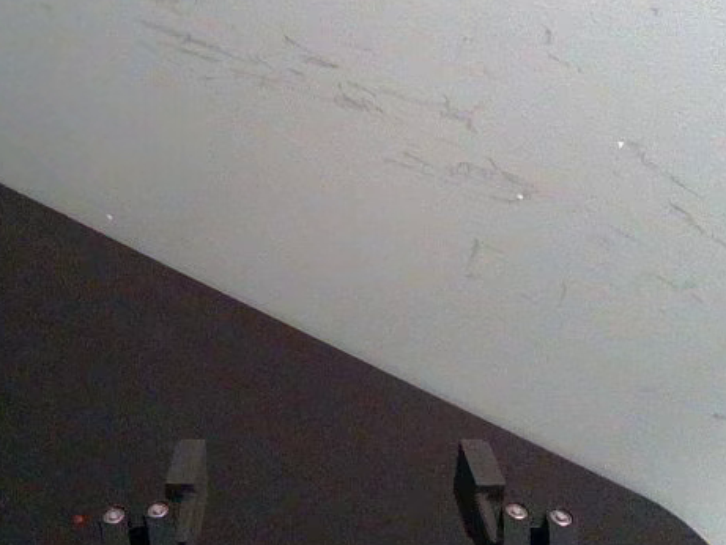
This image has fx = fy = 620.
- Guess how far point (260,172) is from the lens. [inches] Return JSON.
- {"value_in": 16.7}
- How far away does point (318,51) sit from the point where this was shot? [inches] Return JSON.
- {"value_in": 15.2}
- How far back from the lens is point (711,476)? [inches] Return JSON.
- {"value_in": 17.4}
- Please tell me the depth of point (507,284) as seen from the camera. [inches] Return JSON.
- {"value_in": 16.5}
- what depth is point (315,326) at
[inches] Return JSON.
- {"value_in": 18.1}
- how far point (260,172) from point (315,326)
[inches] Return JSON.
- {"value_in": 4.7}
